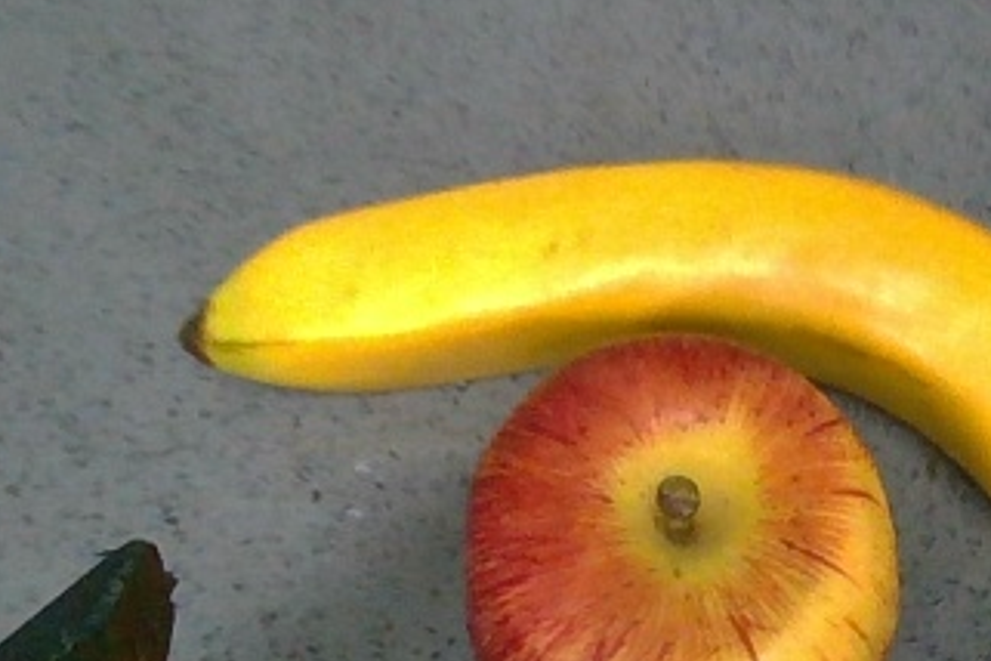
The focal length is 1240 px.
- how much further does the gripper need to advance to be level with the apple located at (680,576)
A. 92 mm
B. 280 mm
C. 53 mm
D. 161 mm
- C. 53 mm
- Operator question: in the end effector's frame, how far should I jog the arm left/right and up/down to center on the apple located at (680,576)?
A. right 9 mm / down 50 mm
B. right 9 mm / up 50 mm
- A. right 9 mm / down 50 mm
